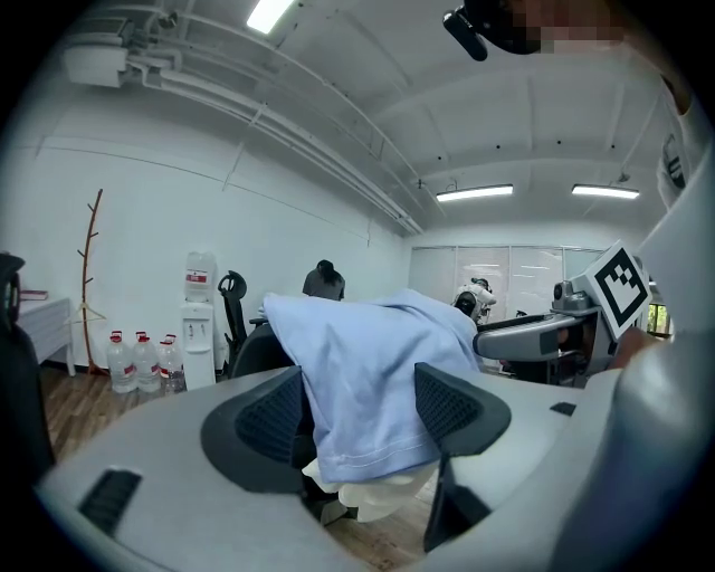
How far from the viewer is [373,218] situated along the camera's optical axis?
310.2 centimetres

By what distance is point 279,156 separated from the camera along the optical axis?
169.1 cm

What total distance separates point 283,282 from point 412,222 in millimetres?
2624

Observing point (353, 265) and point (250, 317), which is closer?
point (250, 317)

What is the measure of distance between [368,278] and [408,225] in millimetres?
1427

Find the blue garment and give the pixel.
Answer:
(369, 369)

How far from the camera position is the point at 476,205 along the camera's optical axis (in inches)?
111.59

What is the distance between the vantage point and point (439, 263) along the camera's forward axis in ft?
10.823

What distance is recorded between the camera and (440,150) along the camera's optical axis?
2.178 meters

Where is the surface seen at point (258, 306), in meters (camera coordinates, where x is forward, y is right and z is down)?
(1.717, -1.113, 0.251)

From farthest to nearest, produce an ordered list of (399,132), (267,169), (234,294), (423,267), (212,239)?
(423,267) > (399,132) > (267,169) > (212,239) > (234,294)

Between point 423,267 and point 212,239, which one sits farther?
point 423,267

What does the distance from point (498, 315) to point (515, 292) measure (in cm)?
51.3

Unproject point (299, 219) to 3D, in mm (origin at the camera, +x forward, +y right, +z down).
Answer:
(2020, -748, -831)

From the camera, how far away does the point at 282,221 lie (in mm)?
1847

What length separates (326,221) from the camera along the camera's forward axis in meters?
2.330

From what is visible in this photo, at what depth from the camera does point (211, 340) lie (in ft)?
3.869

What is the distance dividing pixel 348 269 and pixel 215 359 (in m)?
2.127
